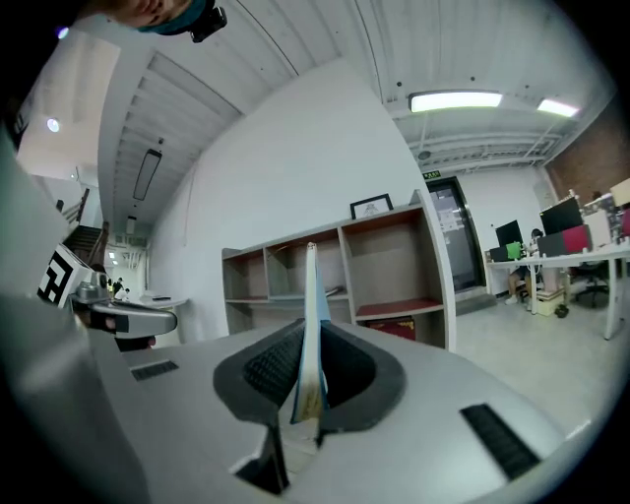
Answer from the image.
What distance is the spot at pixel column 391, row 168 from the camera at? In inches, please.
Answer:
Around 20.3 in.
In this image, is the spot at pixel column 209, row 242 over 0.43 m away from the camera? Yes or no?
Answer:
yes
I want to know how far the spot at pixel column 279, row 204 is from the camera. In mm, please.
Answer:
Maybe 738 mm.
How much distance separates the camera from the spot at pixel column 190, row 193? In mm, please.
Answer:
Its depth is about 1422 mm.
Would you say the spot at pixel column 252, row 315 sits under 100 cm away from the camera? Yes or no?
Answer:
yes
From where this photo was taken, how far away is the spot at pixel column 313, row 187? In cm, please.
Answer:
Roughly 65.9 cm from the viewpoint.
